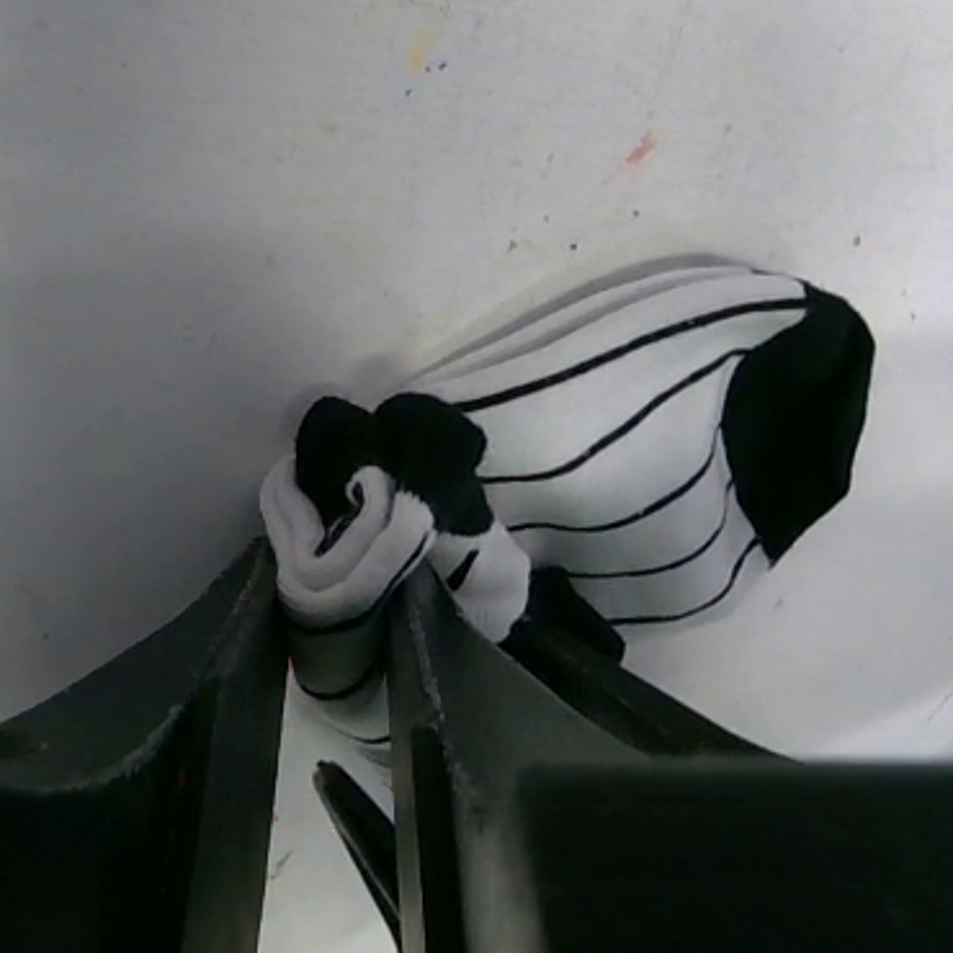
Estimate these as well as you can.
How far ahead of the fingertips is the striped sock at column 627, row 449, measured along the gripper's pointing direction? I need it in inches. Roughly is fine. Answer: 1
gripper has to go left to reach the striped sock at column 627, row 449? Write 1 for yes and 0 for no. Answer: 0
